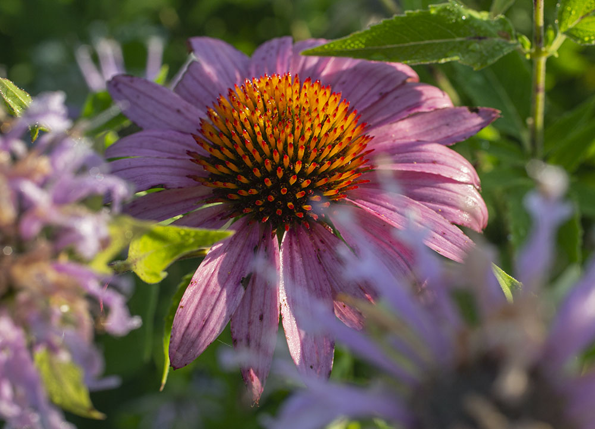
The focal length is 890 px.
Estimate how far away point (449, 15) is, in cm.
17.2
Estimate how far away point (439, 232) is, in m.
0.167
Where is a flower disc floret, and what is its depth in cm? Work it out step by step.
Location: (281, 150)
Opposite edges: (188, 151), (365, 148)
Apparent size = sqrt((365 - 188)**2 + (151 - 148)**2) = 177 px
Physical size ~ 3.7 cm
Distance = focal length * physical size / apparent size = 890 * 3.7 / 177 = 18.6 cm
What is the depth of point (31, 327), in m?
0.134
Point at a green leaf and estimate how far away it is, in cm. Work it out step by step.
Location: (171, 324)
Opposite edges: (159, 389), (185, 275)
Apparent size = sqrt((185 - 159)**2 + (389 - 275)**2) = 117 px
Physical size ~ 2.2 cm
Distance = focal length * physical size / apparent size = 890 * 2.2 / 117 = 16.7 cm
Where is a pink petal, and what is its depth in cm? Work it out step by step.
Location: (259, 317)
Opposite edges: (253, 399), (268, 228)
Apparent size = sqrt((268 - 253)**2 + (399 - 228)**2) = 172 px
Physical size ~ 3.2 cm
Distance = focal length * physical size / apparent size = 890 * 3.2 / 172 = 16.6 cm
